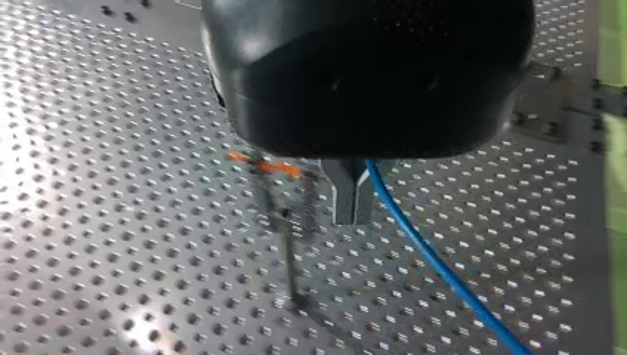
<question>depth from camera for pixel x=540, y=185
Report lengths in millimetres.</question>
<answer>394 millimetres</answer>
<question>depth from camera for pixel x=531, y=133
Report lengths in millimetres.</question>
<answer>425 millimetres</answer>
<question>depth from camera for pixel x=101, y=90
Report lengths in millimetres.</question>
<answer>446 millimetres</answer>
<question>depth from camera for pixel x=191, y=105
Report lengths in millimetres.</question>
<answer>435 millimetres</answer>
<question>depth from camera for pixel x=549, y=17
Report lengths in millimetres.</question>
<answer>528 millimetres</answer>
<question>depth from camera for pixel x=68, y=150
Report lengths in millimetres.</question>
<answer>401 millimetres</answer>
<question>Give an estimate of the distance between pixel x=540, y=185 and pixel x=68, y=150. Report lengths in millimetres.</question>
<answer>417 millimetres</answer>
<question>Find out if pixel x=587, y=117 is farther than 300 millimetres from the camera
Write 1 for yes and 0 for no.</question>
<answer>1</answer>
